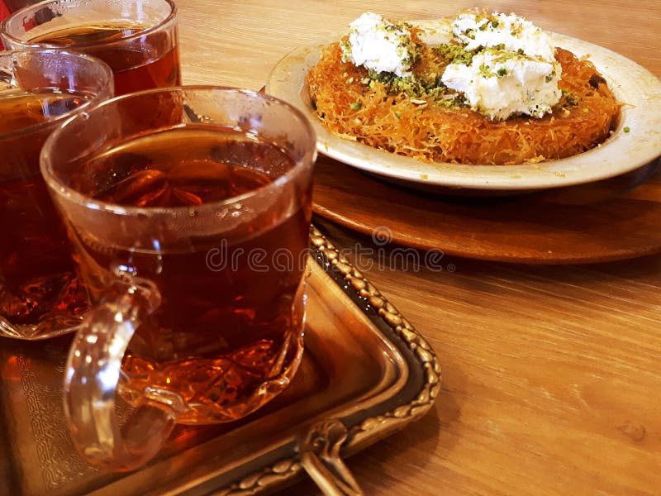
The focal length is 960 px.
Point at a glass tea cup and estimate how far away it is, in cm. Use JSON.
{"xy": [183, 259], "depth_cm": 24.9}
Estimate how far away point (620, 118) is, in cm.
42.8
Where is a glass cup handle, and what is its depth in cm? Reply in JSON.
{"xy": [104, 383], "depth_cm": 23.1}
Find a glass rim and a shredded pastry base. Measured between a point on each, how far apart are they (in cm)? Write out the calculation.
Glass rim: pixel (168, 212), depth ≈ 23.4 cm
Shredded pastry base: pixel (460, 122), depth ≈ 41.3 cm
Difference across the image ≈ 10.5 cm
Depth difference = 41.3 - 23.4 = 17.9 cm
Straight-line distance = √(difference across the image² + depth difference²) = √(10.5² + 17.9²) = 20.8 cm
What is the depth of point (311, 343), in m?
0.30
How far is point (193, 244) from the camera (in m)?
0.24
